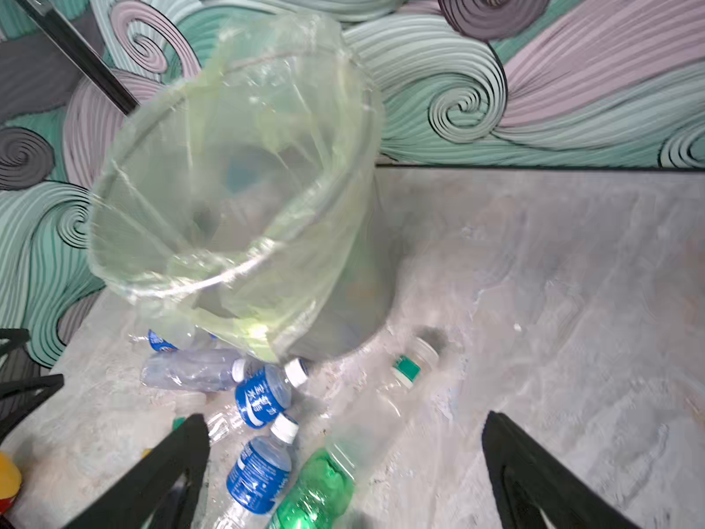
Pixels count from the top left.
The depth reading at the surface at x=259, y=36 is 11.3 inches.
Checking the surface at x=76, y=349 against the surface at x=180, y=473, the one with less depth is the surface at x=180, y=473.
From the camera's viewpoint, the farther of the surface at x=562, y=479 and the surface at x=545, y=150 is the surface at x=545, y=150.
